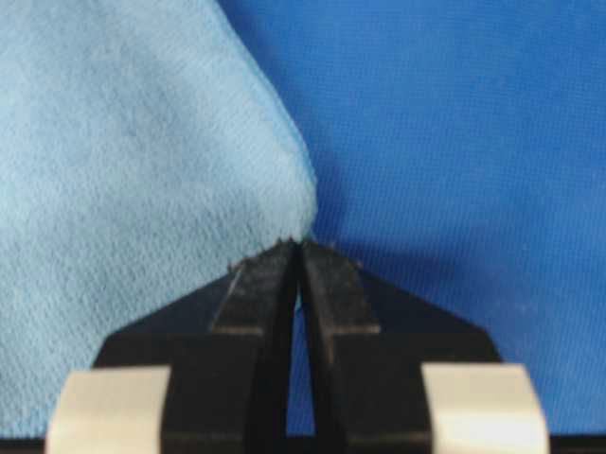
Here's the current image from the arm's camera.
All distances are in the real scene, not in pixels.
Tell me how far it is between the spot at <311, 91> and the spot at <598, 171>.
86 mm
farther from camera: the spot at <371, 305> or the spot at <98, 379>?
The spot at <371, 305>
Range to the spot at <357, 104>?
183 mm
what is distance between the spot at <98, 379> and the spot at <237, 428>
18 mm
